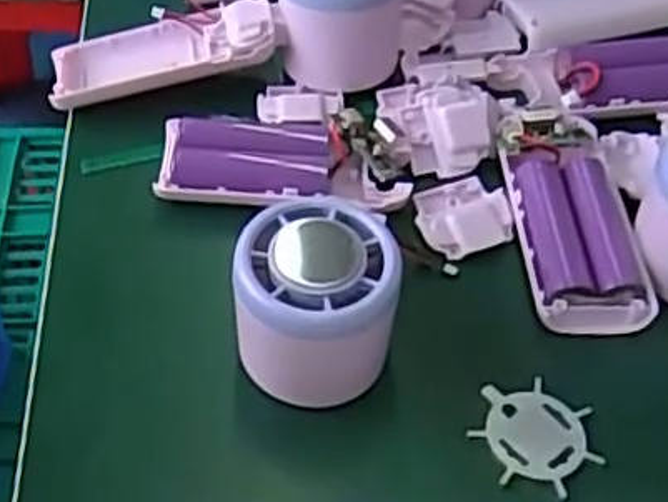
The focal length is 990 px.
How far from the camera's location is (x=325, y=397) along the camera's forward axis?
35.6 cm

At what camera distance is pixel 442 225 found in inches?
16.10

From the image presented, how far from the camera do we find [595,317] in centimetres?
38.3

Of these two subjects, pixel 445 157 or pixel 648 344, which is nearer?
pixel 648 344

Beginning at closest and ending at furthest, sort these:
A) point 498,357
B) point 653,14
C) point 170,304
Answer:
point 498,357 → point 170,304 → point 653,14

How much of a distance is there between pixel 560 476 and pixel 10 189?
0.654 metres

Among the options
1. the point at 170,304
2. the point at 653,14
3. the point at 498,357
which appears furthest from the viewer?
the point at 653,14

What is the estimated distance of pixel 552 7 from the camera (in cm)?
48.3

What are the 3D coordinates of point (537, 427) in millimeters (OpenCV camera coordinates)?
(68, 60, 358)

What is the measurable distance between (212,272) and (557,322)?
0.141 meters

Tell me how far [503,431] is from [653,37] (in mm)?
212

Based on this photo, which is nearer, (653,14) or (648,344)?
(648,344)

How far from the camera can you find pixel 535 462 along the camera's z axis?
0.350 m

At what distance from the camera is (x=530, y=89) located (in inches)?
18.31

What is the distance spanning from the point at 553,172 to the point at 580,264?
0.150 ft

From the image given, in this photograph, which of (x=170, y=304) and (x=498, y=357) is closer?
(x=498, y=357)

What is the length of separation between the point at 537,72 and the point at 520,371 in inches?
6.34

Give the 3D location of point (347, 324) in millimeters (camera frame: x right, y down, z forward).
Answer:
(4, 23, 327)

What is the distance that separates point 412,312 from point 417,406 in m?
0.042

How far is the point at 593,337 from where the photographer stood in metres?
0.386

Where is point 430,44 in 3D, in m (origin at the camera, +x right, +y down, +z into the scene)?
(0.046, -0.100, 0.481)

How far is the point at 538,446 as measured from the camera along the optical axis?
1.160 ft

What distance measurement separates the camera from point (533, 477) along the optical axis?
0.349 m
